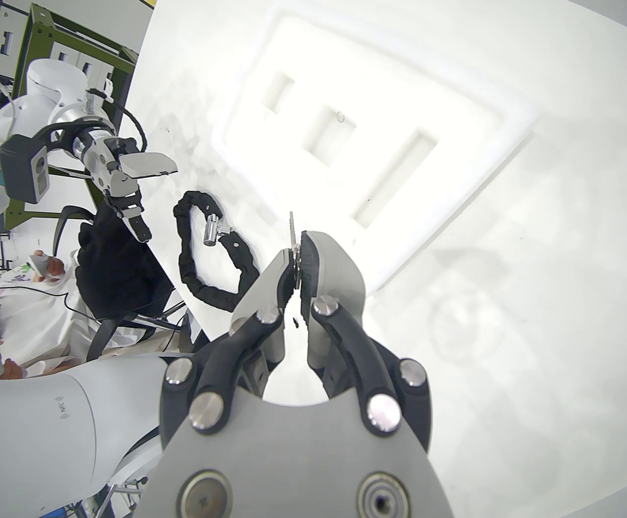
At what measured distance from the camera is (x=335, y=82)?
0.230 meters

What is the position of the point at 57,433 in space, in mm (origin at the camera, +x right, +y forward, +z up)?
(-363, 309, -266)

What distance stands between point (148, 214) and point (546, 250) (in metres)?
0.667

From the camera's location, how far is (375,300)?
0.264 meters

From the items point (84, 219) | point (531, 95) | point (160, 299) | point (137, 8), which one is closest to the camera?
point (531, 95)

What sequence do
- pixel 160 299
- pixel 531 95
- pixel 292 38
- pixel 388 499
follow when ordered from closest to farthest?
pixel 388 499 < pixel 531 95 < pixel 292 38 < pixel 160 299

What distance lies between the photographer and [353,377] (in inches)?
2.66

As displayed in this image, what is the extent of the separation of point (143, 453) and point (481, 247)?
2.121 ft

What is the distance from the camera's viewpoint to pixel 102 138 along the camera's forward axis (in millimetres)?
283

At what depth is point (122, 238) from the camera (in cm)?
59.5

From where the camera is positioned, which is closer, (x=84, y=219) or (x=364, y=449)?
(x=364, y=449)

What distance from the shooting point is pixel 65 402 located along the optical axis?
34.2cm

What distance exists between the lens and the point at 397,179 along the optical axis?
0.689ft

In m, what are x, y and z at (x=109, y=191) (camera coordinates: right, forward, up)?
(-0.259, 0.305, 0.083)

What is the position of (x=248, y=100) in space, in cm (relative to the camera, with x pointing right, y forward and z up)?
(-7.0, 29.1, 19.4)

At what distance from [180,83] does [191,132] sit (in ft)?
0.361

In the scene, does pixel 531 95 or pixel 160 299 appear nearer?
pixel 531 95

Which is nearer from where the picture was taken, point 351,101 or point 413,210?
point 413,210

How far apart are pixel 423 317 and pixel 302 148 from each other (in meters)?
0.223

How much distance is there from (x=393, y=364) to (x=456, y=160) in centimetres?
17.8

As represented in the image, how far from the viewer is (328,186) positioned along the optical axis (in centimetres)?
24.5

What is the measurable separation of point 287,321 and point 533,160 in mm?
321

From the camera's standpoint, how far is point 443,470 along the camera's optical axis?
23.3 cm
